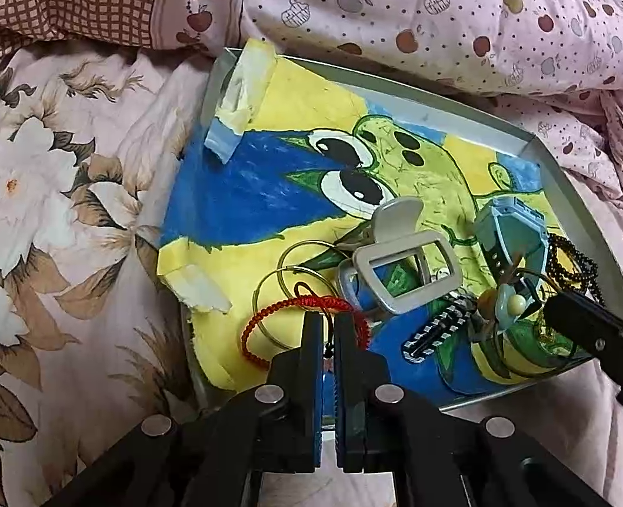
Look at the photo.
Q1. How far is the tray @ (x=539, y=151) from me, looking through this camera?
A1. About 0.336 m

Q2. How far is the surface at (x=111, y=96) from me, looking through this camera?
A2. About 0.217 m

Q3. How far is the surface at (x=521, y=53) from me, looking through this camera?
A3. About 0.241 m

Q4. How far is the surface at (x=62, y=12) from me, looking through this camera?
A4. About 0.187 m

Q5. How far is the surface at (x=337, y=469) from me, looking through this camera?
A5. About 0.132 m

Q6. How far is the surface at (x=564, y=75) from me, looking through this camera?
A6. About 0.258 m

